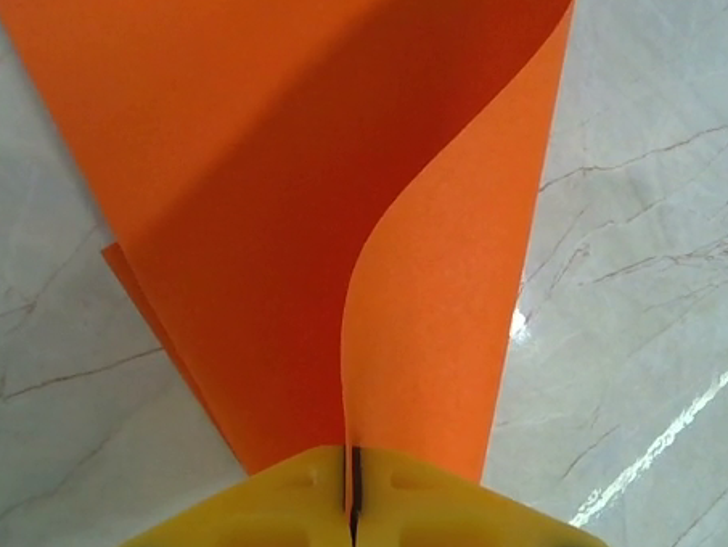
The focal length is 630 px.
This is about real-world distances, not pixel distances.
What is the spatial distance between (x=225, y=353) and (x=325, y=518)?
0.038 m

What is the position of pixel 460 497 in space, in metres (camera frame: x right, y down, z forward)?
(0.011, 0.026, 0.074)

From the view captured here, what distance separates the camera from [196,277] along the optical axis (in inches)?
3.84

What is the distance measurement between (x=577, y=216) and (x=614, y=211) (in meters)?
0.010

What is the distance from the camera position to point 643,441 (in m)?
0.147

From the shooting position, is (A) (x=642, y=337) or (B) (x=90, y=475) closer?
(B) (x=90, y=475)

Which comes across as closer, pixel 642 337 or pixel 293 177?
pixel 293 177

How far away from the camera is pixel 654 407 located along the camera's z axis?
0.147 metres

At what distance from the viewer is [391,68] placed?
10.6 cm

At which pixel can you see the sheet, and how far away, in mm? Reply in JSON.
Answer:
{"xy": [327, 163], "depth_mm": 104}

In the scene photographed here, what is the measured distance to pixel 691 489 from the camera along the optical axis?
155 millimetres

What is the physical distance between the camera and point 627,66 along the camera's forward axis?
0.438 feet

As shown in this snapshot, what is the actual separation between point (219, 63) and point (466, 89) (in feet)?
0.140

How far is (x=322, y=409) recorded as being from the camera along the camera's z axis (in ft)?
0.346

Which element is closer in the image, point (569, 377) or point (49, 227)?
point (49, 227)

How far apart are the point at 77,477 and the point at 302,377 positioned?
1.54 inches

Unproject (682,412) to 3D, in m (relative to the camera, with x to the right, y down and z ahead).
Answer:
(0.075, 0.033, 0.151)

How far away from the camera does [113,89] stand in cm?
9.1
